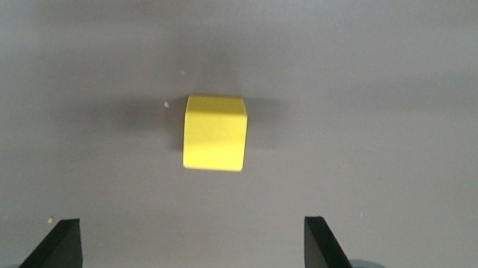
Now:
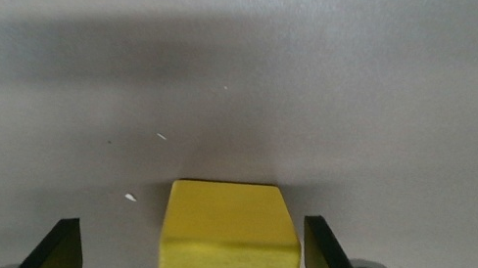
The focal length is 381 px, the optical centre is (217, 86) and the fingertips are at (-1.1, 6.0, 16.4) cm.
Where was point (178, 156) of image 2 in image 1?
[191, 80]
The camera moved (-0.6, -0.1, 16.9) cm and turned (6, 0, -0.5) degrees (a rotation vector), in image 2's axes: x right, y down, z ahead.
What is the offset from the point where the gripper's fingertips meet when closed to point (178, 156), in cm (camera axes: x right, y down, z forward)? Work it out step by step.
Same point in image 1: (191, 80)
Lens distortion: small
Without the rotation = (191, 80) rotated by (-6, 0, 0.5) degrees = (191, 120)
Parallax in y = 120 - 156 = -36 px
Pixels from centre = 120 - 86 = 34 px
Depth = (focal length * move down - pixels from centre * move ahead) / parallax = (381 * (-0.1) - 34 * 16.9) / (-36) = (-38.1 - 574.6) / (-36) = -612.7 / (-36) = 17.0 cm
Right of the camera = (x - centre x) * depth / focal length = (178 - 217) * 17.0 / 381 = -1.7 cm
Down from the camera = (y - centre y) * depth / focal length = (156 - 86) * 17.0 / 381 = 3.1 cm
Offset = (right, down, depth) - fingertips = (-1.7, 3.1, 17.0) - (-1.1, 6.0, 16.4) = (-0.6, -2.9, 0.6) cm
Would the fingertips close on that exact spot? no
